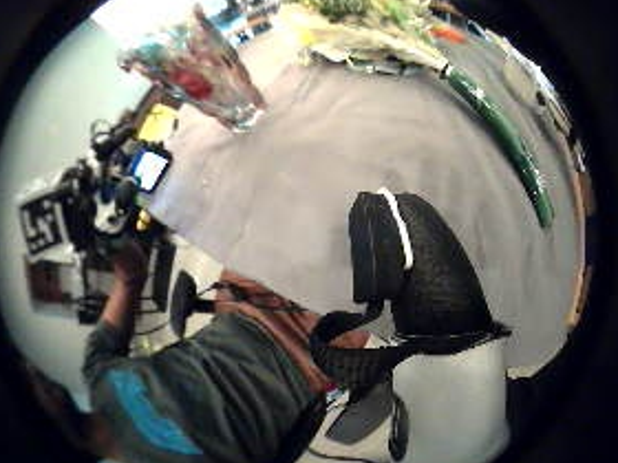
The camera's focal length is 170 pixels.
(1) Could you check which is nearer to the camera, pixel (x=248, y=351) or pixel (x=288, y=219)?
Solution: pixel (x=288, y=219)
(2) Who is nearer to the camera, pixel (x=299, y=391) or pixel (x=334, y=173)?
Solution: pixel (x=334, y=173)
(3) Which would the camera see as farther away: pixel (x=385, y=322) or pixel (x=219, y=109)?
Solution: pixel (x=219, y=109)
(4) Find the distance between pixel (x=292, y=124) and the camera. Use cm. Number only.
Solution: 22.1
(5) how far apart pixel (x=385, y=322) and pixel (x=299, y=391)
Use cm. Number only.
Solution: 27.1
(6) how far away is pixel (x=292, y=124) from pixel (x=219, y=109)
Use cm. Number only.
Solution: 11.6
